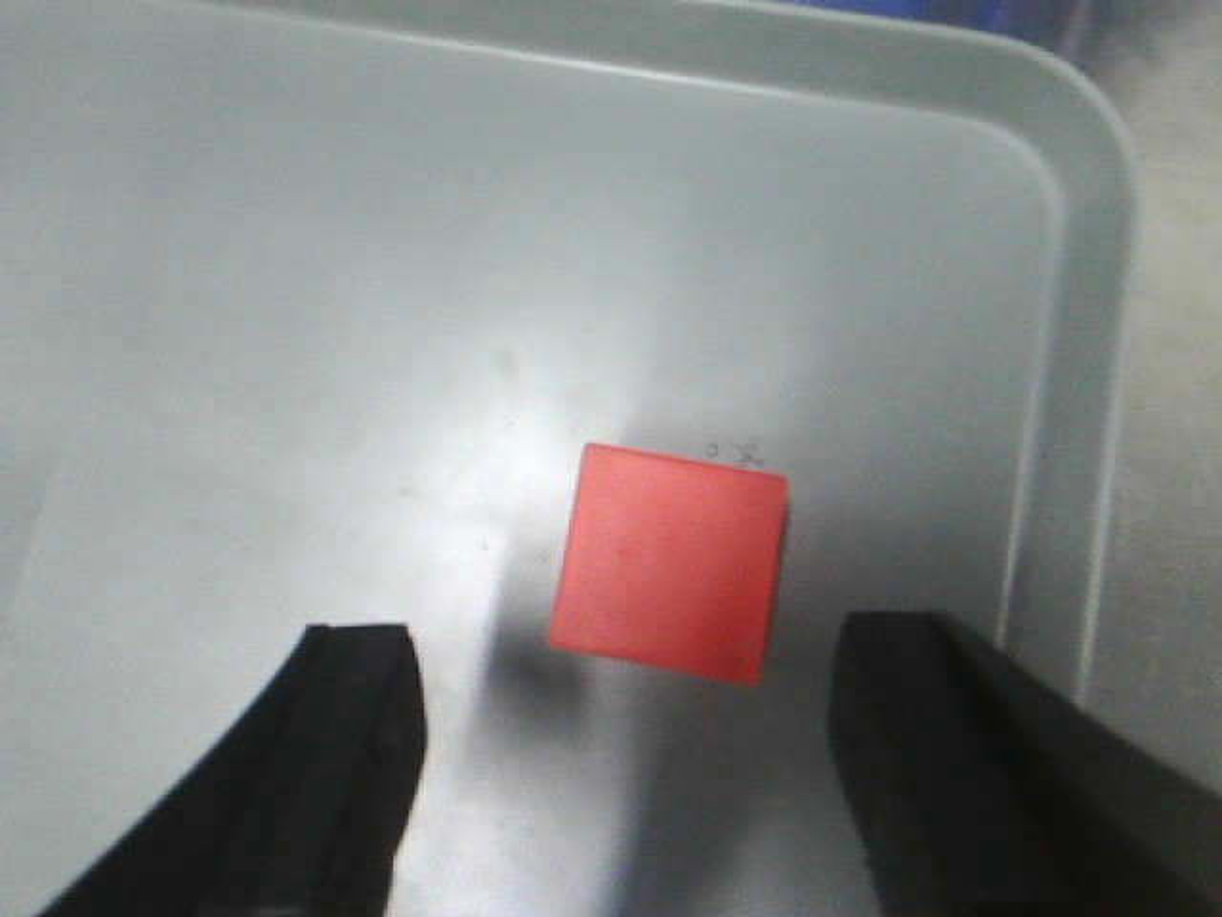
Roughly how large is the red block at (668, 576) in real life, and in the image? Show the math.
True size: about 3.3 cm
Opposite edges: (653, 664), (689, 458)
Apparent size = sqrt((689 - 653)^2 + (664 - 458)^2) = 209 px
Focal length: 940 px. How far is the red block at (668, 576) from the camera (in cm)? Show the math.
Distance from the camera = focal length * true size / apparent size = 940 * 3.3 / 209 = 14.8 cm
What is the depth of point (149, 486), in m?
0.206
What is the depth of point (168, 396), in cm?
20.9
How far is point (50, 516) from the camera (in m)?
0.207
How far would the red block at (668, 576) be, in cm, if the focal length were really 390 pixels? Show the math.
Distance from the camera = focal length * true size / apparent size = 390 * 3.3 / 209 = 6.2 cm
